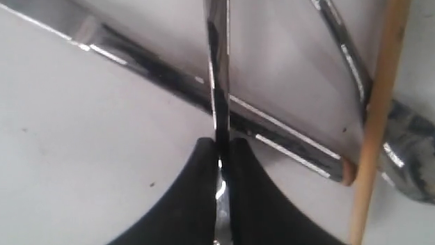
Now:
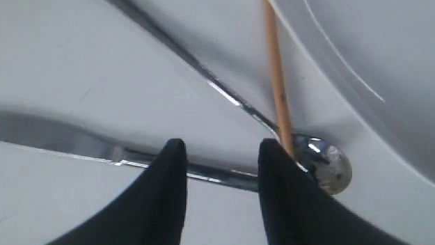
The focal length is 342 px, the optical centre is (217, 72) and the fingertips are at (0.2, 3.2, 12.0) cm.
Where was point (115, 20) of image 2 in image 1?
out of view
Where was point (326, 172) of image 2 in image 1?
out of view
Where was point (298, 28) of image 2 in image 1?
out of view
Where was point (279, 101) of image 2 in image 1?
[392, 37]
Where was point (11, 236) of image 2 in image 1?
out of view
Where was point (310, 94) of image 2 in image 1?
[433, 44]
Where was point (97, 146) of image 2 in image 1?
[60, 8]
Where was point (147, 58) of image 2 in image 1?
out of view
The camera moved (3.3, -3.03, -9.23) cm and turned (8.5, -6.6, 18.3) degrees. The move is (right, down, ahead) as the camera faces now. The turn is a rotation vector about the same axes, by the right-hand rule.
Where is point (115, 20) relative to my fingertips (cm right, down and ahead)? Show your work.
Same point in image 1: out of view, so can't triangulate
Depth ~ 21.9 cm
Right of the camera = (x - centre x) * depth / focal length = (115 - 217) * 21.9 / 342 = -6.5 cm
Down from the camera = (y - centre y) * depth / focal length = (20 - 72) * 21.9 / 342 = -3.3 cm
From the fingertips = (right, down, depth) - fingertips = (-6.5, -3.3, 21.9) - (0.2, 3.2, 12.0) = (-6.7, -6.5, 9.9) cm
Is that point where the fingertips would close? no
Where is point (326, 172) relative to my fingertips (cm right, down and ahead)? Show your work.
Same point in image 1: out of view, so can't triangulate
Depth ~ 19.4 cm
Right of the camera = (x - centre x) * depth / focal length = (326 - 217) * 19.4 / 342 = 6.2 cm
Down from the camera = (y - centre y) * depth / focal length = (172 - 72) * 19.4 / 342 = 5.7 cm
From the fingertips = (right, down, depth) - fingertips = (6.2, 5.7, 19.4) - (0.2, 3.2, 12.0) = (6.0, 2.5, 7.4) cm
Is that point where the fingertips would close? no
